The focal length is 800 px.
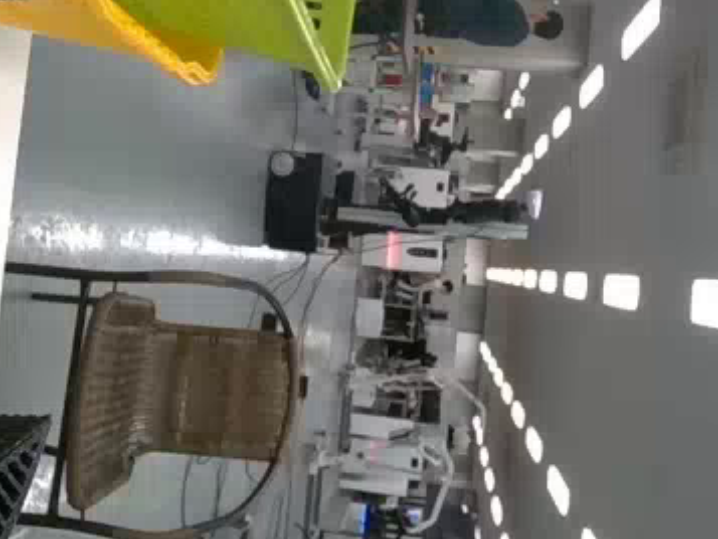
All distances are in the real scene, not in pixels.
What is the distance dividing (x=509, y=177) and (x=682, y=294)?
3339 mm

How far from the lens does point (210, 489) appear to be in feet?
13.762

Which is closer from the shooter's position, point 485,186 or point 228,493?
point 228,493

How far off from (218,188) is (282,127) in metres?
1.283

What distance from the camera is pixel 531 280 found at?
8.870m

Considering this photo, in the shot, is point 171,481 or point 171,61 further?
point 171,481

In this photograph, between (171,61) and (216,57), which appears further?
(216,57)

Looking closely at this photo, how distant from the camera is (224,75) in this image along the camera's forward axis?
355.5cm

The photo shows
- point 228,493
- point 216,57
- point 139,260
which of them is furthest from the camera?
point 228,493

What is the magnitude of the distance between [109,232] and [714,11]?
162.93 inches

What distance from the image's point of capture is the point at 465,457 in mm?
8643

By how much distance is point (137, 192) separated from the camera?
2734 mm

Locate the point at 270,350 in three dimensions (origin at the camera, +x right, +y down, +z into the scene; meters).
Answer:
(-0.221, 0.200, 1.991)

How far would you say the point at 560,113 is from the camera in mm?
7926

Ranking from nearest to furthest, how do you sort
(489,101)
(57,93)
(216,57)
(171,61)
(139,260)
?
(171,61) → (216,57) → (57,93) → (139,260) → (489,101)

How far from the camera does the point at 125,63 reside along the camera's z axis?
8.203 feet

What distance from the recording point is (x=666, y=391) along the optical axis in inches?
213.69

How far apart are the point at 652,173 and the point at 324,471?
426.1cm

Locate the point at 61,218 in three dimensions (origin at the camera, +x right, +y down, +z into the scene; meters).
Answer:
(-0.840, -0.145, 2.203)

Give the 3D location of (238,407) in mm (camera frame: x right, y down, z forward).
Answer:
(-296, 335, 1963)

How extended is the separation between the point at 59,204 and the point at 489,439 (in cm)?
685.0

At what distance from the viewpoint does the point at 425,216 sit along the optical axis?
15.287 ft

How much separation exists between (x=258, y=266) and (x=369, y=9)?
6.982 feet
